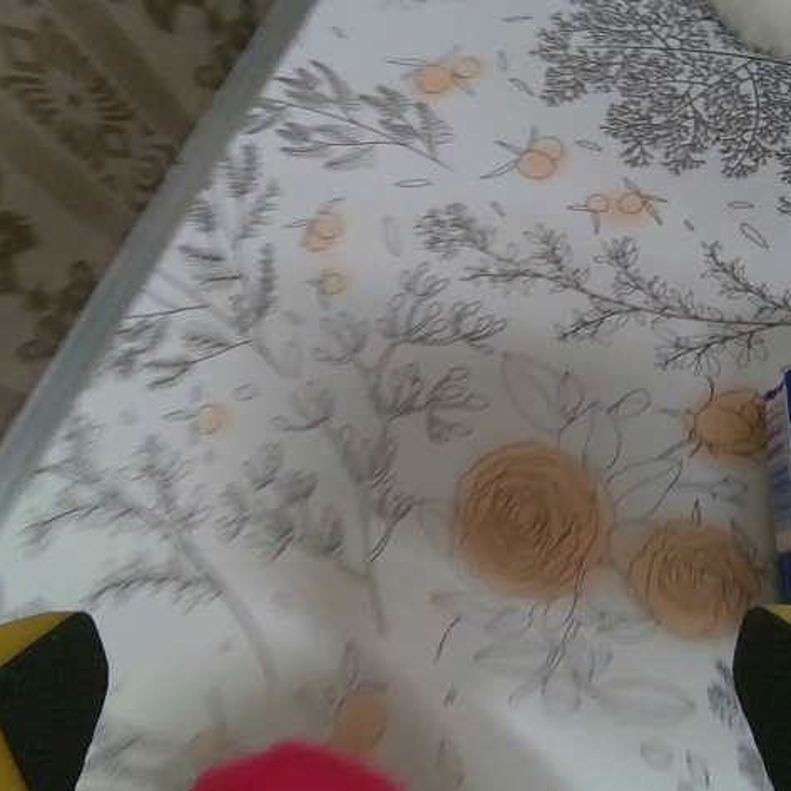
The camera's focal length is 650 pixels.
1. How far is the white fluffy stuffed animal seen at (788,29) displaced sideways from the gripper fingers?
Right by 10.1 cm.
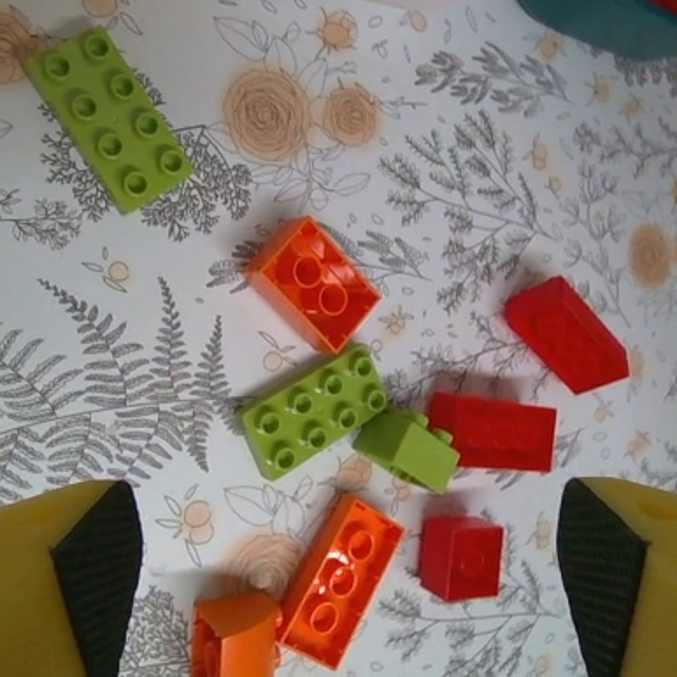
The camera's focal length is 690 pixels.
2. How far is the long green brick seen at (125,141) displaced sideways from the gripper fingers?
Left by 8.0 cm.
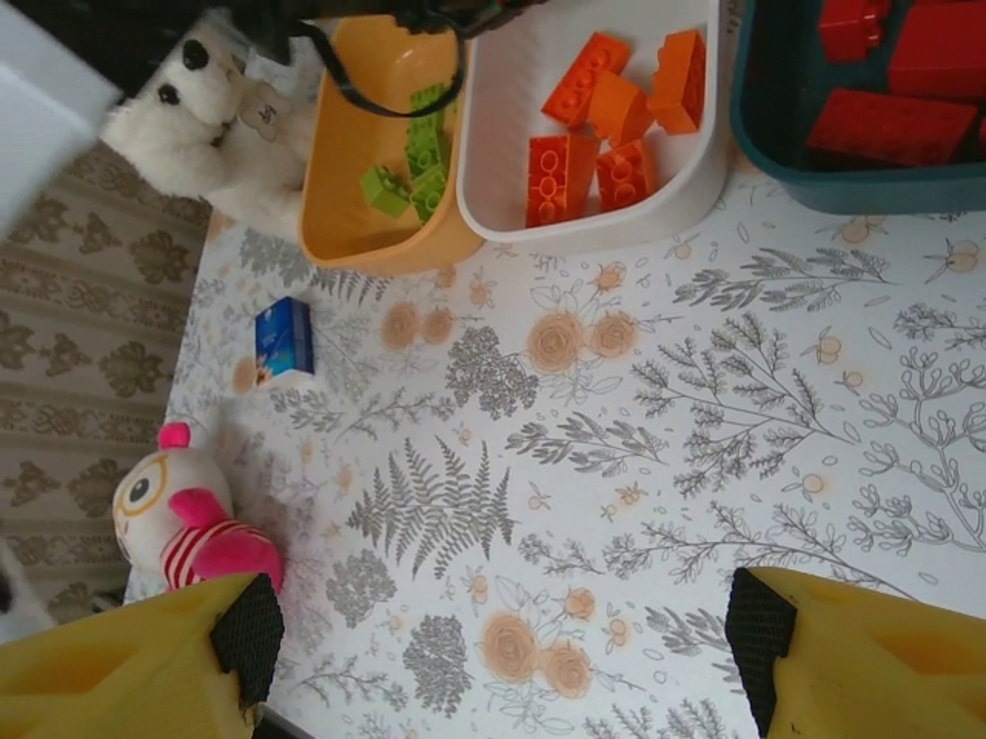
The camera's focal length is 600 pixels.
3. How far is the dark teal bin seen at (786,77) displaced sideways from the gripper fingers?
Right by 15.6 cm.
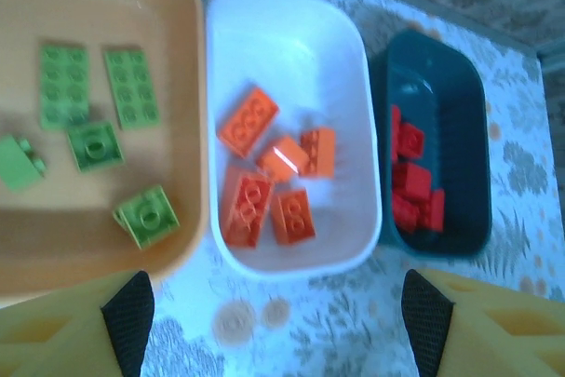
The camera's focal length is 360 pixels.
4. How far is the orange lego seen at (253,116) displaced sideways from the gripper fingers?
Left by 1.8 cm.
